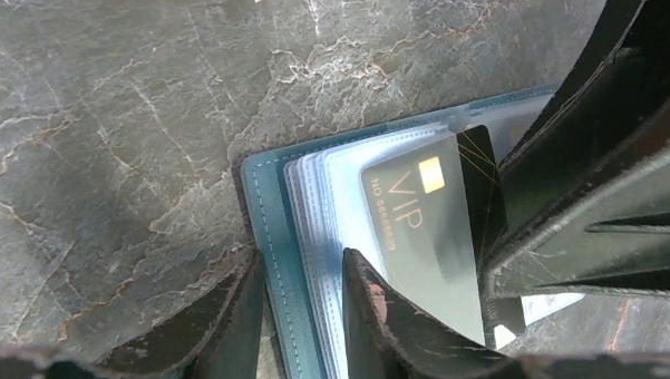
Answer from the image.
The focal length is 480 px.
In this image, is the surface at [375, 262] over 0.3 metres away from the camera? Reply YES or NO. NO
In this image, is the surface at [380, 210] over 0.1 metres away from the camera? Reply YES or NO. YES
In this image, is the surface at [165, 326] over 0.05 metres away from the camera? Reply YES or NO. YES
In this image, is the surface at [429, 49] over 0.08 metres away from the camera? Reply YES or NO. YES
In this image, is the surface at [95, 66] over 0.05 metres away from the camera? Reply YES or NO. YES
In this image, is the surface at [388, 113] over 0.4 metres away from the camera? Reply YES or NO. NO
